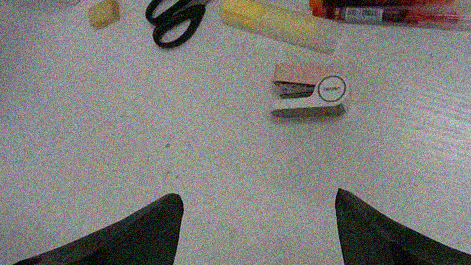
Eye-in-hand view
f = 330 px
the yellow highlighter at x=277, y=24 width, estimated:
0.03 m.
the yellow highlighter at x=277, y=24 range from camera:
0.29 m.
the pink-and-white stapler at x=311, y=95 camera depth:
0.26 m.
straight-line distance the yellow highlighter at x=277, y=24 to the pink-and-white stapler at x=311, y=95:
0.08 m.
